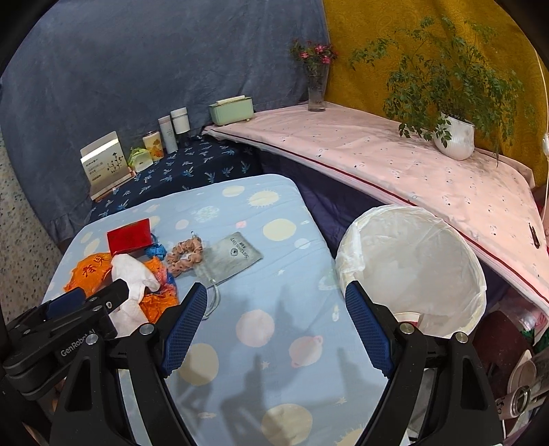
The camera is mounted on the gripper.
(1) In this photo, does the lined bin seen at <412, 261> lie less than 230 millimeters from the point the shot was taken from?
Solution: No
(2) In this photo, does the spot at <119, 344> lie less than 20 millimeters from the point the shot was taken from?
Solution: No
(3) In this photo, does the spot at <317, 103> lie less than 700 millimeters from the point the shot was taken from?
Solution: No
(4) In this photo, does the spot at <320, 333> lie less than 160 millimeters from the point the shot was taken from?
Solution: No
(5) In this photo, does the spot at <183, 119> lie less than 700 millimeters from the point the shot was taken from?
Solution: No
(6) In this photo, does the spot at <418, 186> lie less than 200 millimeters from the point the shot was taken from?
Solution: No
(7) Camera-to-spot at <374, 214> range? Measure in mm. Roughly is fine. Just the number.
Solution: 331
